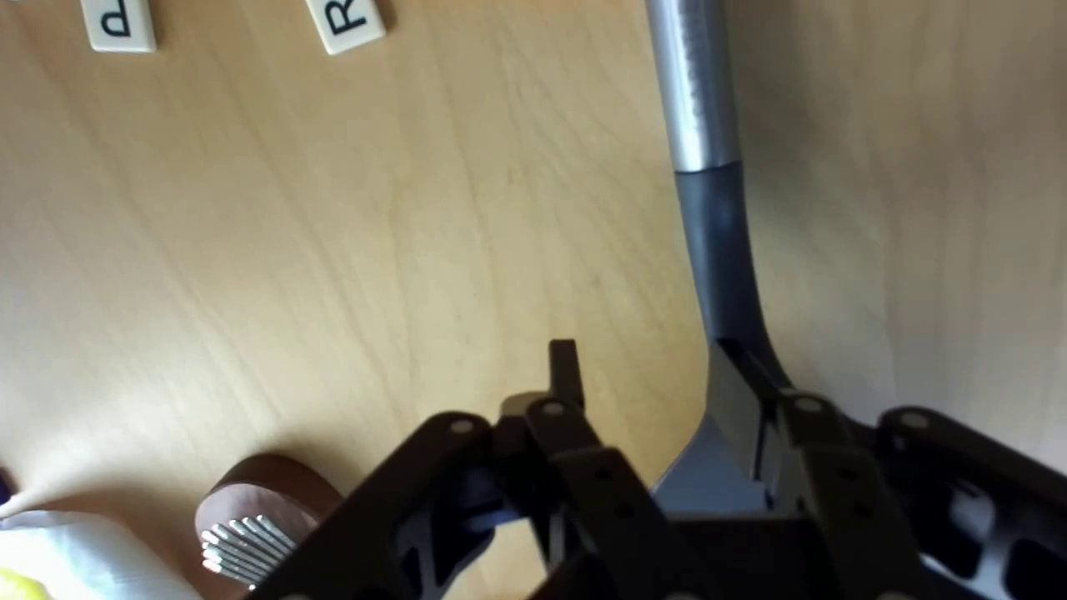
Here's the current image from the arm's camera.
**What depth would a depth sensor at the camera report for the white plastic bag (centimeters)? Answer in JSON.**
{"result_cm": 24.2}

